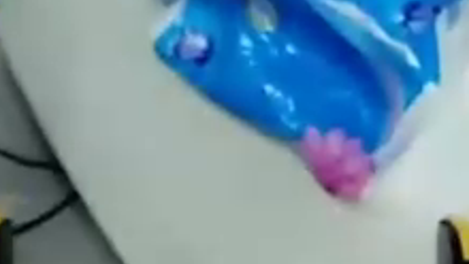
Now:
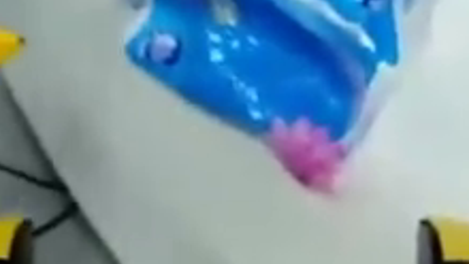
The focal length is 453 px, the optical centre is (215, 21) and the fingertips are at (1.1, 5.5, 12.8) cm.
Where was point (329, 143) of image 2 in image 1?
[361, 156]
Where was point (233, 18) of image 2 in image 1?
[271, 24]
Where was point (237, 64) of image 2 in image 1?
[271, 71]
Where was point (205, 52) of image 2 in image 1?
[238, 55]
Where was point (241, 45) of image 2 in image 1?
[279, 52]
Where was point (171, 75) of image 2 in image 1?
[200, 75]
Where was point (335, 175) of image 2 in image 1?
[365, 188]
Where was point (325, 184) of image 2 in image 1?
[353, 196]
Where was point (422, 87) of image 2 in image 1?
[462, 109]
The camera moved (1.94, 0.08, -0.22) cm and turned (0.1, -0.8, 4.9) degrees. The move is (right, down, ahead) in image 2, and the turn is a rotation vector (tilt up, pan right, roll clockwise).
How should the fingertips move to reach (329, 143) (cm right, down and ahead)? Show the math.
Same point in image 1: (361, 156)
Lens distortion: too large to triangulate
Depth by eye ≈ 16.0 cm
Right of the camera ≈ 4.2 cm
Down from the camera ≈ 4.6 cm
From the fingertips = (right, down, depth) − fingertips = (4.2, 4.6, 16.0) − (1.1, 5.5, 12.8) = (3.1, -0.9, 3.2) cm
Between the fingers? no
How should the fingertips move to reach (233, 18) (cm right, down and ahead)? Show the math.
Same point in image 1: (271, 24)
Lens distortion: small
Without the rotation = (271, 24) rotated by (-0.1, 0.8, -4.9) degrees = (278, 20)
Disparity in x = 278 − 233 = 45 px
Pixels from centre = 278 − 215 = 63 px
Depth = (focal length × move right − pixels from centre × move ahead) ÷ disparity = (453 × 1.94 − 63 × (-0.22)) ÷ 45 = (878.82 − (-13.86)) ÷ 45 = 892.68 ÷ 45 = 19.8 cm
Right of the camera = (x − centre x) × depth ÷ focal length = (233 − 215) × 19.8 ÷ 453 = 0.8 cm
Down from the camera = (y − centre y) × depth ÷ focal length = (18 − 21) × 19.8 ÷ 453 = -0.1 cm
From the fingertips = (right, down, depth) − fingertips = (0.8, -0.1, 19.8) − (1.1, 5.5, 12.8) = (-0.3, -5.6, 7.0) cm
Between the fingers? no
